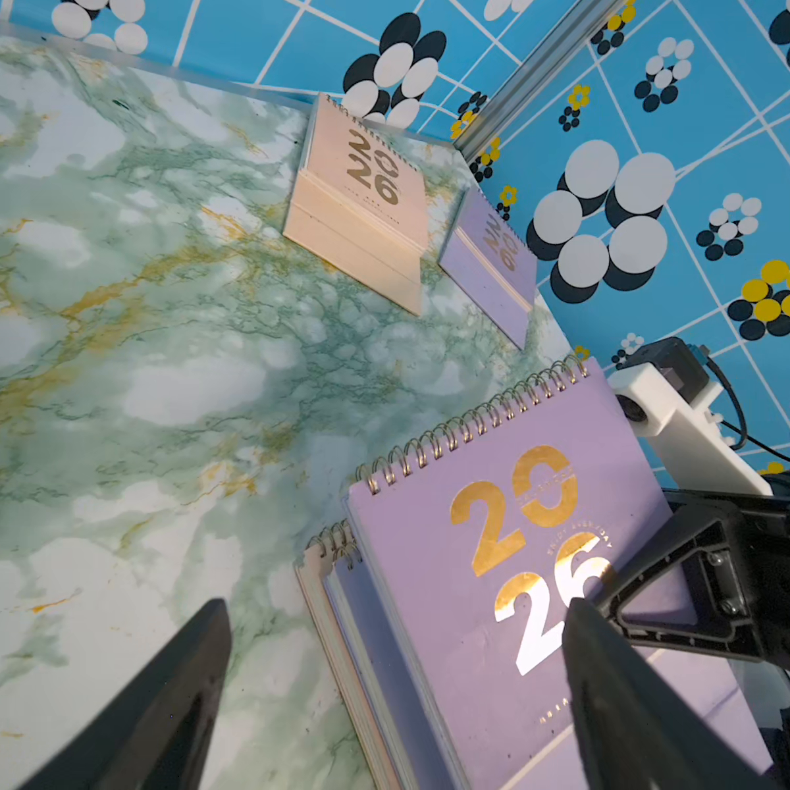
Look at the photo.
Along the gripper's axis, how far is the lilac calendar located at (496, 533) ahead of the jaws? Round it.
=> 0.09 meters ahead.
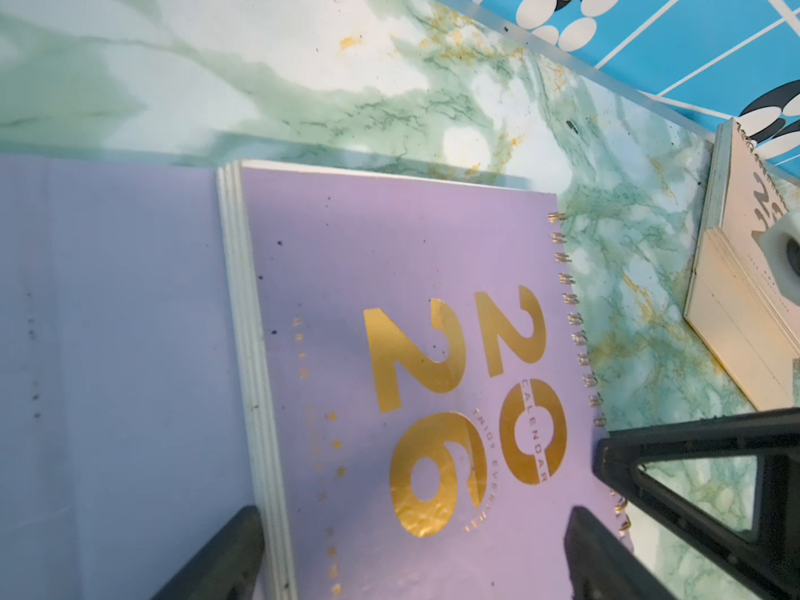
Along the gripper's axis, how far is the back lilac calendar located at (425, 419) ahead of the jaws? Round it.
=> 0.04 meters ahead.
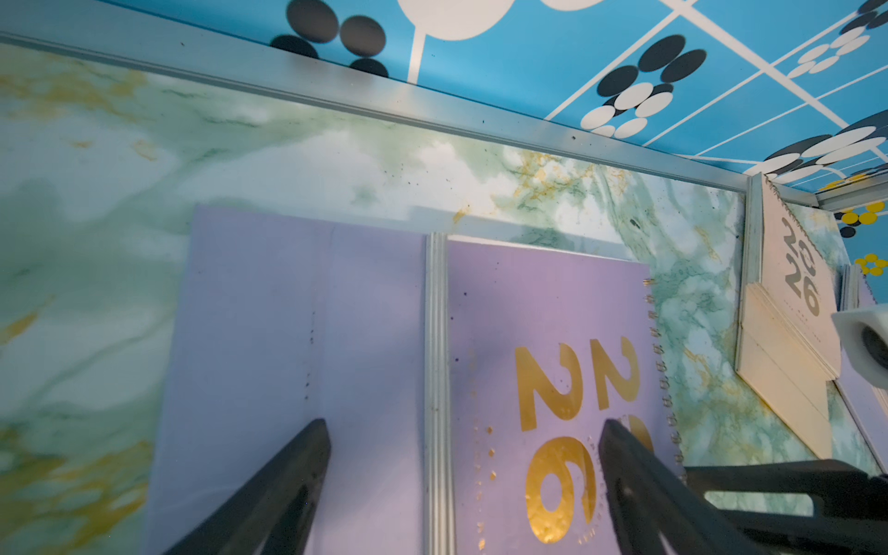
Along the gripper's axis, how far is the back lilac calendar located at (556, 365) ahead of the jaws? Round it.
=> 0.04 meters ahead.
